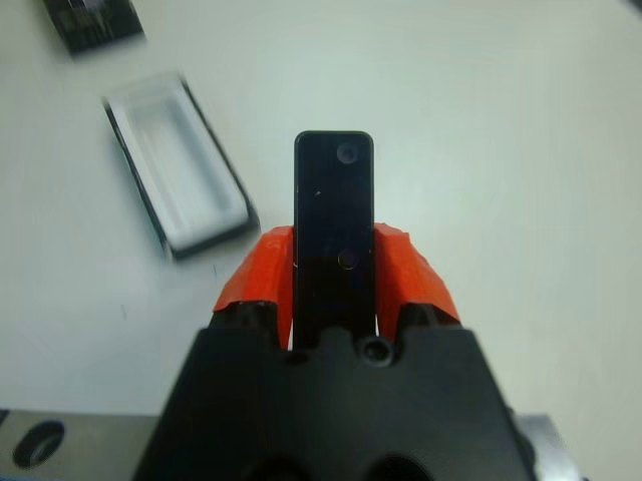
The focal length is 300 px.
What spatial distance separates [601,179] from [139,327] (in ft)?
1.099

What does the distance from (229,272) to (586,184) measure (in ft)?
0.878

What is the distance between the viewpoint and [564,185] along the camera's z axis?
223 millimetres

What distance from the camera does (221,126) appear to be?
20.2cm

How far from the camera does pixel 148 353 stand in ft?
0.499

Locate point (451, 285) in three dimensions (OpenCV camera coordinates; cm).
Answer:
(7.5, 1.6, 18.5)

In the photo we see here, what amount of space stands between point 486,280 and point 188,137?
203 mm

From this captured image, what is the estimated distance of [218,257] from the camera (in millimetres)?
172

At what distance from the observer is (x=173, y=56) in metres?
0.218

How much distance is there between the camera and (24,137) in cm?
18.2

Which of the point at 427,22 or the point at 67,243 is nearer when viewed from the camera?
the point at 67,243

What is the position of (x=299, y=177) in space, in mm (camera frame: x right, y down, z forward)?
(-12, -31, 112)

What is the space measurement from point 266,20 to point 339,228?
0.767 ft

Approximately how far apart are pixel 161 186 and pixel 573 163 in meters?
0.295

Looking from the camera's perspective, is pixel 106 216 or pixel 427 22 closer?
pixel 106 216

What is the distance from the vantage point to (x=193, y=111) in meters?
0.176

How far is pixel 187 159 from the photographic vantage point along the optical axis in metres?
0.185

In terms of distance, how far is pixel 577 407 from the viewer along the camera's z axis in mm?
169

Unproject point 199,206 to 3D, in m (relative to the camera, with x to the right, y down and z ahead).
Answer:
(-0.078, -0.031, 0.177)

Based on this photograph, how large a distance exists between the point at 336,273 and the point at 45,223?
0.575 feet
